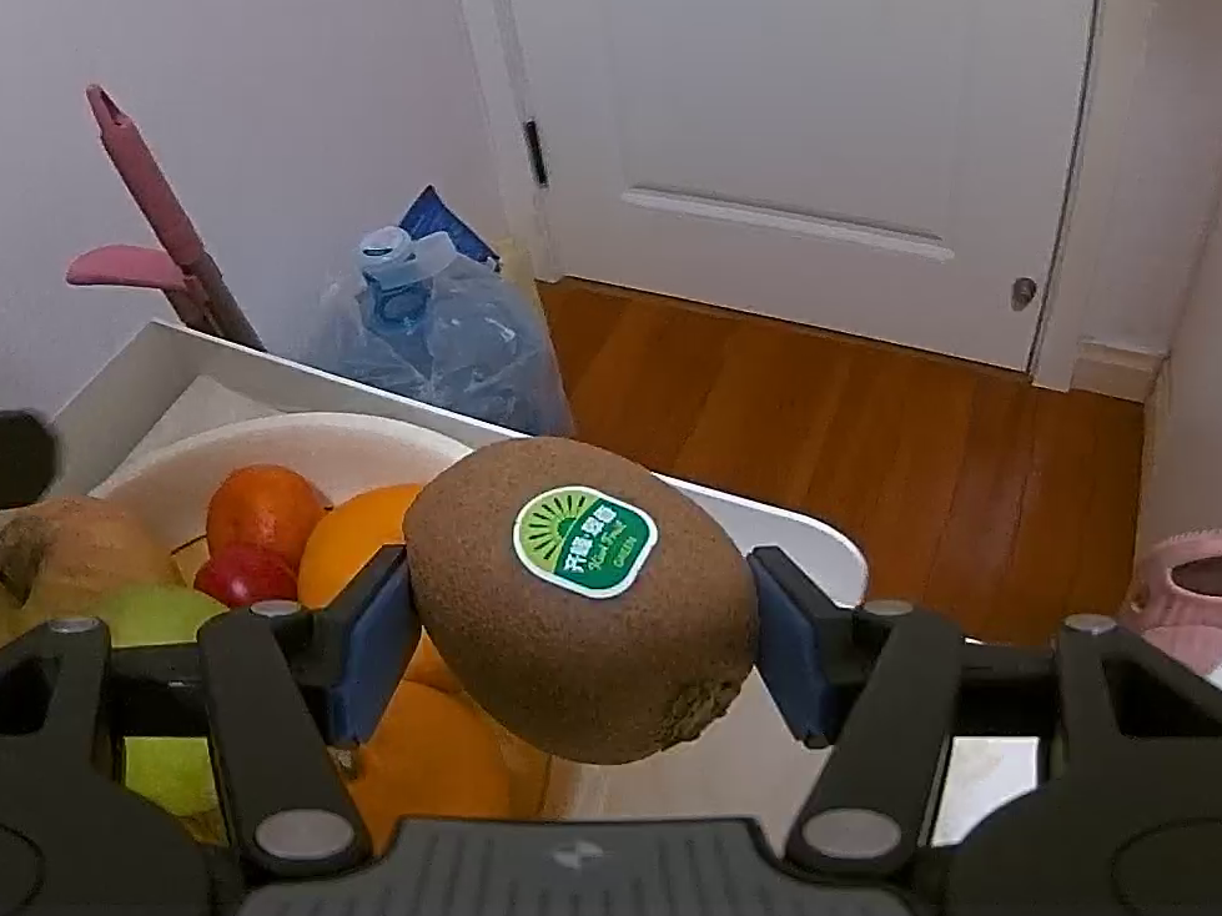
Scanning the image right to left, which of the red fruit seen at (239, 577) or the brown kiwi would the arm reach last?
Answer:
The red fruit.
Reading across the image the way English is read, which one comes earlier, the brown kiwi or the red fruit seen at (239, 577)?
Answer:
The red fruit.
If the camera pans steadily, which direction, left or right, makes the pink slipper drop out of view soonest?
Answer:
Left.
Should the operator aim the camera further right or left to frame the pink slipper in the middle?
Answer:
Right.
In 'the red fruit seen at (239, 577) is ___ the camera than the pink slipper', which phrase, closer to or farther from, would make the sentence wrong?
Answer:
Farther from.
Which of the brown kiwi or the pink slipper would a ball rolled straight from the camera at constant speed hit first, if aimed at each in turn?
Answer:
The brown kiwi.
